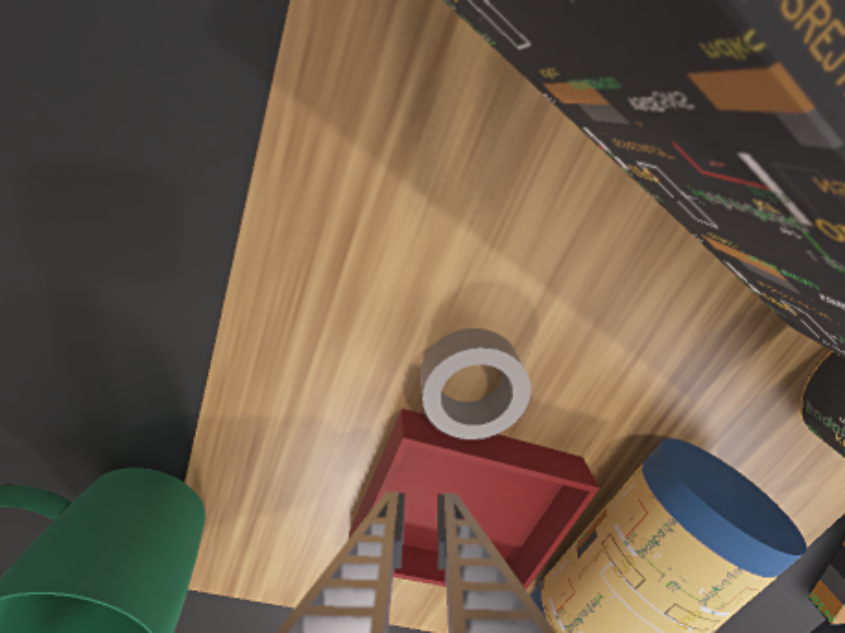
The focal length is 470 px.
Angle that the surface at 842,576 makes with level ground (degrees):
90
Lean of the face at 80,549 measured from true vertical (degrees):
3
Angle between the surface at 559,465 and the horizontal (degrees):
90
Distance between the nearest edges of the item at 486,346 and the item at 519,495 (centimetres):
0.5
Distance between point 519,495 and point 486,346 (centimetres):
10.5
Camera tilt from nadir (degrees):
24
